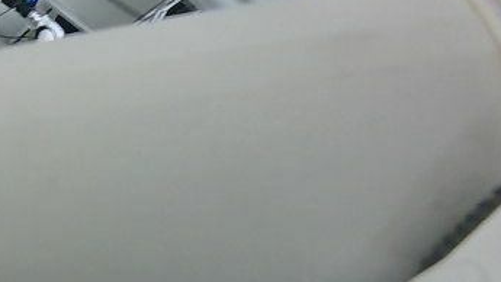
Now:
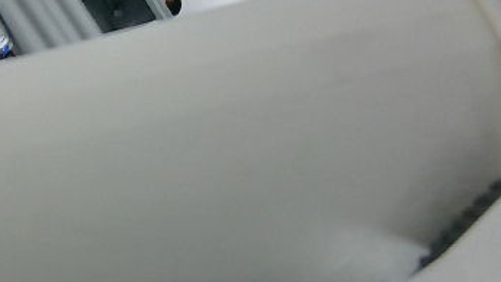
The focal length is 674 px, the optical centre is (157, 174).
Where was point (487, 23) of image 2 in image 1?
moved
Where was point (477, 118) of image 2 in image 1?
moved
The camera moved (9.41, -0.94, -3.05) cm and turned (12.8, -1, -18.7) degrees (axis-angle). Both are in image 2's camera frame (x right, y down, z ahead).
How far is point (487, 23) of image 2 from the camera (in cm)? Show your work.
Match in image 1: it moved, so can't triangulate
Depth ≈ 9.8 cm
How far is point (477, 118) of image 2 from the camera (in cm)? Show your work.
Match in image 1: it moved, so can't triangulate
Depth ≈ 9.9 cm
